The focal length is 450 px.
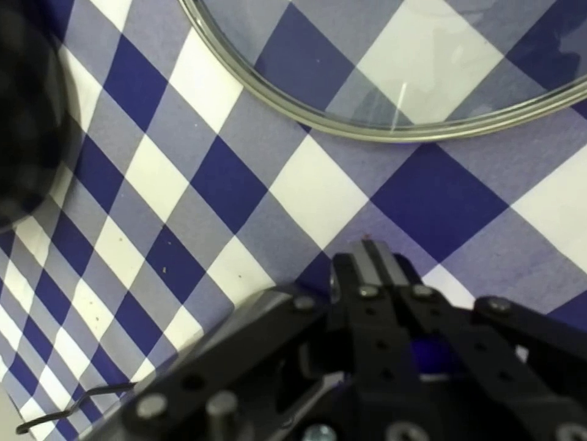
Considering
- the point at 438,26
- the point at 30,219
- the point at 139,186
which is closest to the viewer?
the point at 438,26

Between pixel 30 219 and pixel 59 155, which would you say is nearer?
pixel 59 155

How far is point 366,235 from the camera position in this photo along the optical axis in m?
0.23

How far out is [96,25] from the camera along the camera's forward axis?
11.16 inches

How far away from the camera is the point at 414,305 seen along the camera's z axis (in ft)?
0.41

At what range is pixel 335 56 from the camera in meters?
0.21

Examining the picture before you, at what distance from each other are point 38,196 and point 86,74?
0.10 metres

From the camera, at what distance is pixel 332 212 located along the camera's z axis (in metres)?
0.24

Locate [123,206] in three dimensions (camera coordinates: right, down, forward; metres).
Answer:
(-0.125, -0.011, 0.327)

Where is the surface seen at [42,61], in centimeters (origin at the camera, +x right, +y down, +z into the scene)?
(-16.5, -10.4, 29.1)

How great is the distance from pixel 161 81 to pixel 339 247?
147mm

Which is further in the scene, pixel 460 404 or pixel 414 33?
pixel 414 33

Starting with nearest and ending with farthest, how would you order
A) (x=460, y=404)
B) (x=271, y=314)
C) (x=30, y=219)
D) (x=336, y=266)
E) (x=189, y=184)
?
(x=460, y=404)
(x=271, y=314)
(x=336, y=266)
(x=189, y=184)
(x=30, y=219)

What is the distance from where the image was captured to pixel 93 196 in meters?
0.34

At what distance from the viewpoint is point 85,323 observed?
410mm

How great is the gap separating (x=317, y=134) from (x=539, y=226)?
0.11 m

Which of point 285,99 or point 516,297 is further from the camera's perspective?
point 285,99

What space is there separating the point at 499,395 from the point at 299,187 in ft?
0.56

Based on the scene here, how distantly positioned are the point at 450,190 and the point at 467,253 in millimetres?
30

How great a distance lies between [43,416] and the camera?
0.51m

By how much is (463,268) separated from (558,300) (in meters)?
0.04

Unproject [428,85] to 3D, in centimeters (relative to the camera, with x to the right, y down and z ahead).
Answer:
(5.8, -5.8, 19.4)

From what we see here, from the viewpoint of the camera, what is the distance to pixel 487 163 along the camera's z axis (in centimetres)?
19.2
